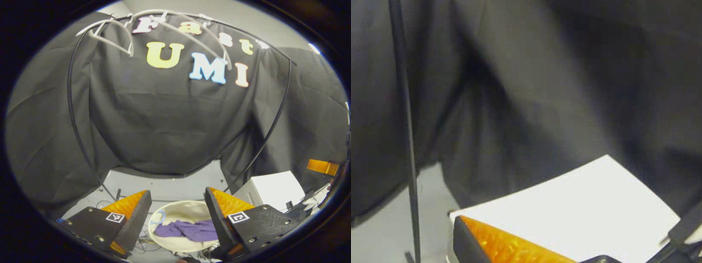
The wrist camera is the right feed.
1. Give me the depth of the point at (470, 191). (Unit: millimeters)
1484 millimeters.
2. Is the point at (370, 197) at a shallower depth than the point at (567, 82)? Yes or no?
No.
3. Estimate the distance between the camera and the point at (542, 19). (Unit: millimeters)
901 millimeters.
4. What is the depth value of the point at (516, 9) in millimeters?
949 millimeters.
5. I want to know how far the point at (432, 94) is from the camera. (Unit: millimeters)
1308 millimeters.
